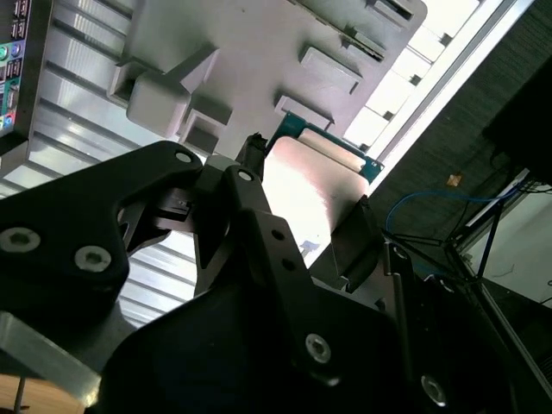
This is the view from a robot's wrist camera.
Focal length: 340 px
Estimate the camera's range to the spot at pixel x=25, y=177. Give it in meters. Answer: 0.383 meters
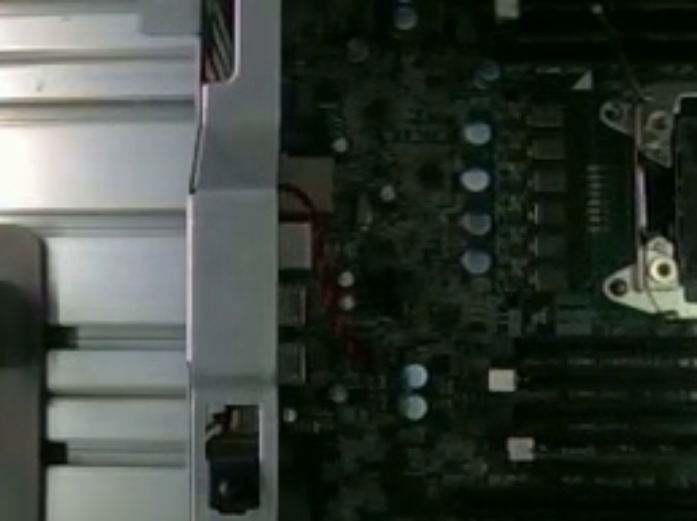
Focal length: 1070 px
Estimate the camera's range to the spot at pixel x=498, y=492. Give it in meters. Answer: 0.340 meters
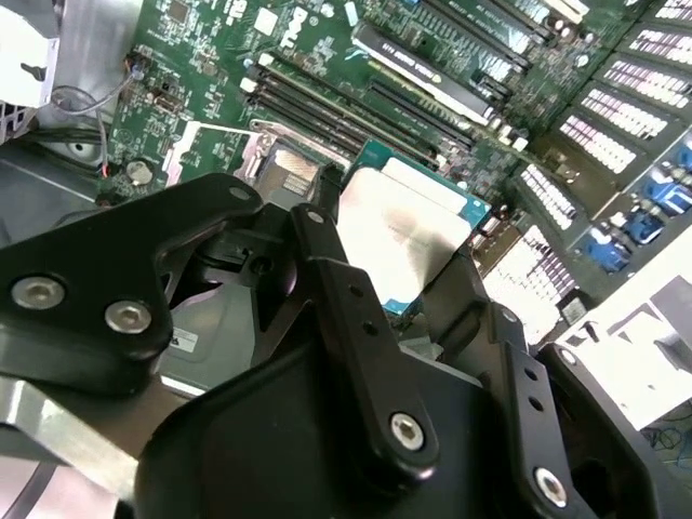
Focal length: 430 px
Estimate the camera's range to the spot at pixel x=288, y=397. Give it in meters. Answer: 0.068 meters
